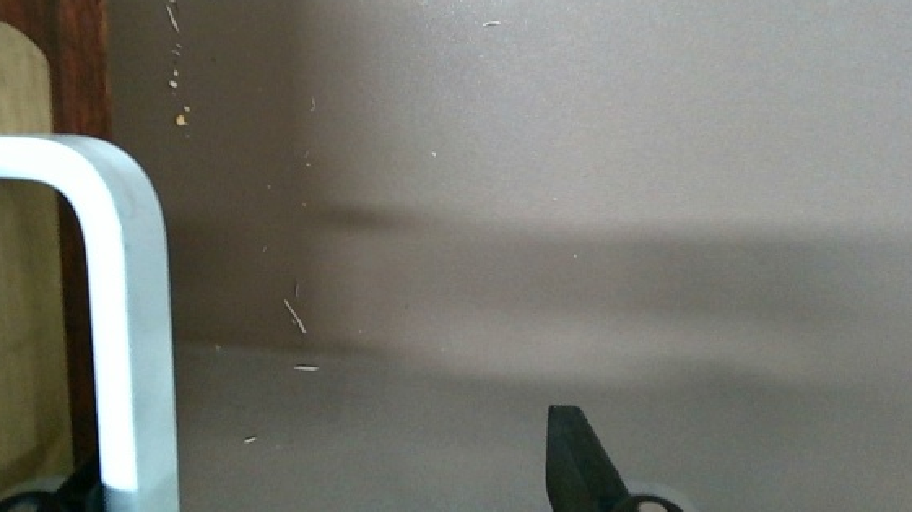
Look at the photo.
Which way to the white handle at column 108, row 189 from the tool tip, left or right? left
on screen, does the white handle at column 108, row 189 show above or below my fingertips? above
